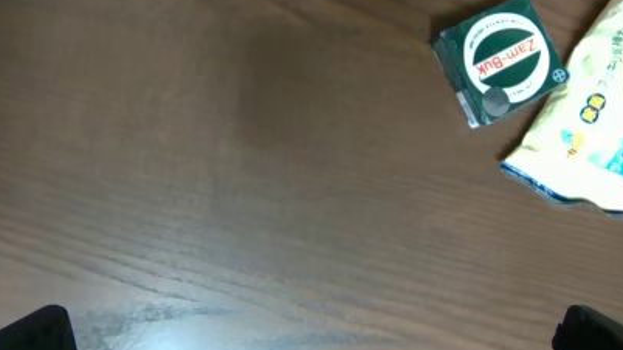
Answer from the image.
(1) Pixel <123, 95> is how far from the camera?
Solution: In this image, the depth of pixel <123, 95> is roughly 29.8cm.
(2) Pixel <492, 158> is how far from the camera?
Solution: In this image, the depth of pixel <492, 158> is roughly 32.7cm.
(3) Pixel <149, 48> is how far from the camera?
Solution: In this image, the depth of pixel <149, 48> is roughly 30.0cm.
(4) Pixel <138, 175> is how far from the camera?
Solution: In this image, the depth of pixel <138, 175> is roughly 29.8cm.
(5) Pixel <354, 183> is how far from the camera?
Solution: In this image, the depth of pixel <354, 183> is roughly 31.5cm.
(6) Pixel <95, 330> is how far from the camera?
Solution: In this image, the depth of pixel <95, 330> is roughly 29.3cm.
